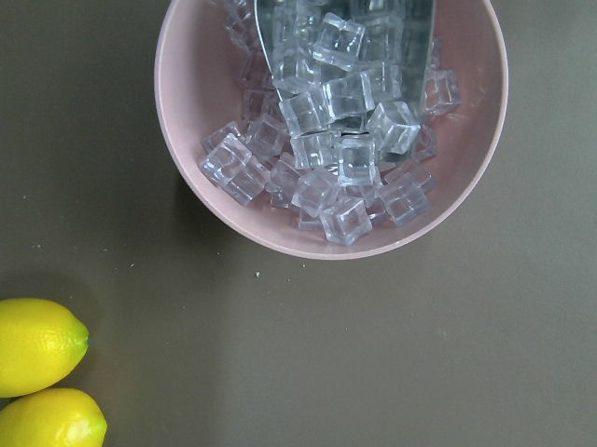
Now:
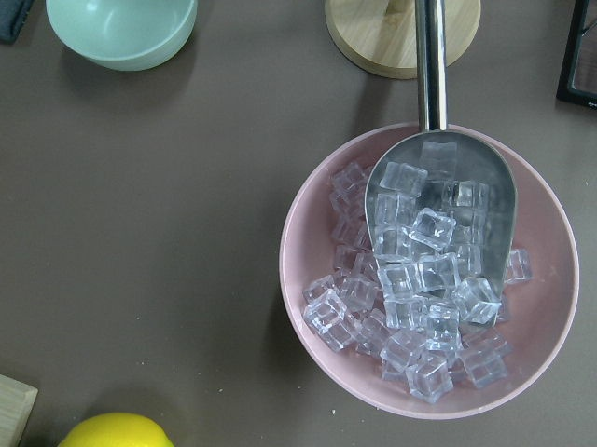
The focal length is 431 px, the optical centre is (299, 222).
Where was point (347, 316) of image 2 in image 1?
[254, 164]
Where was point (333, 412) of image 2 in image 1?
[257, 274]
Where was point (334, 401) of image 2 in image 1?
[256, 263]
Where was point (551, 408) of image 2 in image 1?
[482, 248]
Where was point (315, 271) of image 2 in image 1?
[218, 120]
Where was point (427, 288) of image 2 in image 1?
[336, 116]
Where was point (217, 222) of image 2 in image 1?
[101, 76]
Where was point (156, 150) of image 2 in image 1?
out of view
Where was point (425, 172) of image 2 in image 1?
out of view
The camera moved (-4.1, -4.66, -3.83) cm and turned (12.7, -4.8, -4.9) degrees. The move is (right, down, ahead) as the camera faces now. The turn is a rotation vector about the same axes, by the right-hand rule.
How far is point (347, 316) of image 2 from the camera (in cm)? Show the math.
In image 1: (254, 164)
Lens distortion: small
With the camera's turn undone = (254, 164) rotated by (-12.7, 4.8, 4.9) degrees = (292, 258)
Parallax in y = 258 - 316 = -58 px
Pixels from centre = 258 - 222 = 36 px
Depth = (focal length * move down - pixels from centre * move ahead) / parallax = (431 * (-4.66) - 36 * (-3.83)) / (-58) = (-2008.46 - (-137.88)) / (-58) = -1870.58 / (-58) = 32.3 cm
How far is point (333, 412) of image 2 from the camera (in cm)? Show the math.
In image 1: (257, 274)
Lens distortion: small
With the camera's turn undone = (257, 274) rotated by (-12.7, 4.8, 4.9) degrees = (283, 372)
Parallax in x = 283 - 333 = -50 px
Pixels from centre = 283 - 299 = -16 px
Depth = (focal length * move right - pixels from centre * move ahead) / parallax = (431 * (-4.1) - (-16) * (-3.83)) / (-50) = (-1767.1 - 61.28) / (-50) = -1828.38 / (-50) = 36.6 cm
